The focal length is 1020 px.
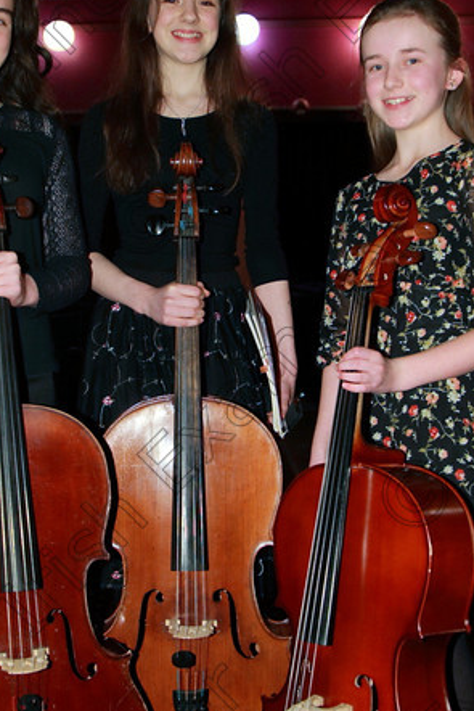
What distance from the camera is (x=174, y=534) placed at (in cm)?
170

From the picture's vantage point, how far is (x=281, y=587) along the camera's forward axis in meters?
1.66

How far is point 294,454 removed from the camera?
17.8 feet

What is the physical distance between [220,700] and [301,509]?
1.30 feet

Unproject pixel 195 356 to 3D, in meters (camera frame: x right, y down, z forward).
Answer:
(-0.07, 0.00, 1.73)

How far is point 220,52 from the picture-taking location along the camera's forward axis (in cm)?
202

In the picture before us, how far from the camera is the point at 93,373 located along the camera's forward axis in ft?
6.50

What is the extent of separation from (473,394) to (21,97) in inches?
39.6

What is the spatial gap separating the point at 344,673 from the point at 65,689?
424mm

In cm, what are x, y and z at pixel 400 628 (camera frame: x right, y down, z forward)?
(23, 38, 144)

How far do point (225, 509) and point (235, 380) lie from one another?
289 mm

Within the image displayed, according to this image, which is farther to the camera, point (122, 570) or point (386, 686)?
point (122, 570)

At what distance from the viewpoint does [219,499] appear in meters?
1.74

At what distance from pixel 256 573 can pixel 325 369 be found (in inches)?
16.4

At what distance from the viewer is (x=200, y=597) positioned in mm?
1717

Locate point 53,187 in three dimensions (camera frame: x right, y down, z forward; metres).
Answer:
(-0.35, -0.32, 1.90)

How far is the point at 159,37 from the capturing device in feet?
6.38

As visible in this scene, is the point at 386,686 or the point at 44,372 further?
the point at 44,372

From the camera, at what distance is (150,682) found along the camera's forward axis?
1721 mm

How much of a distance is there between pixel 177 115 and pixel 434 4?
53 cm
